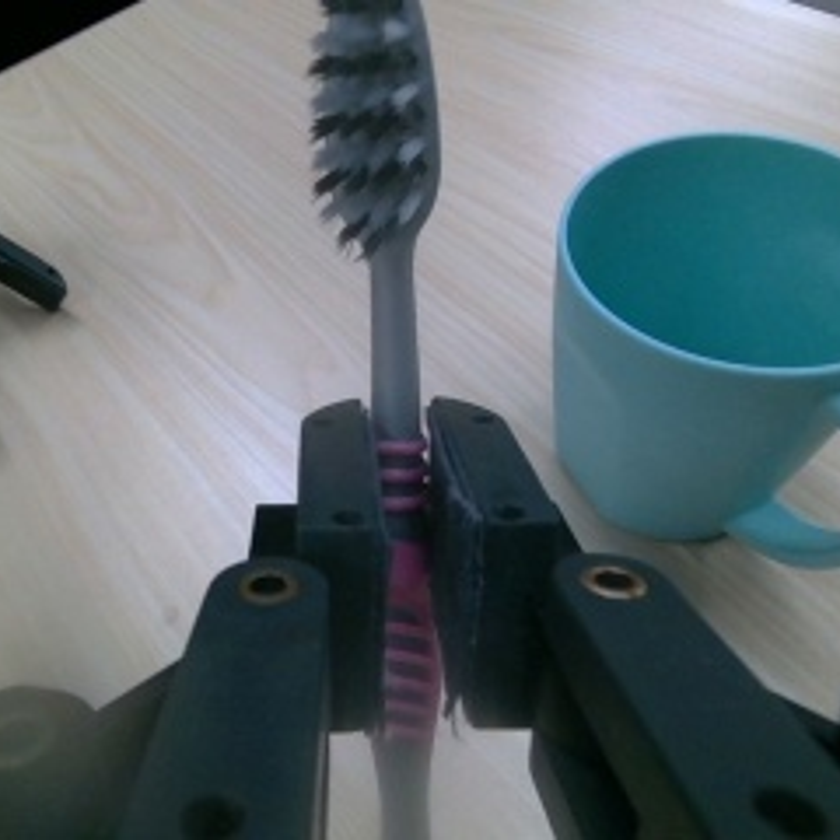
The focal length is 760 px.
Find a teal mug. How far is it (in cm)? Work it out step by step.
Position in the image: (747, 285)
Edges: (764, 138), (764, 554)
Apparent span = 554 - 138 = 416 px
Actual span ≈ 11.8 cm
Distance = focal length × actual span / apparent span = 760 × 11.8 / 416 = 21.6 cm
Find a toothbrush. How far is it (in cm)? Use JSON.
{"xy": [376, 131], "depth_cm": 8.4}
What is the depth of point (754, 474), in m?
0.202
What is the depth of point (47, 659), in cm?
26.0
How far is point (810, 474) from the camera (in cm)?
25.7
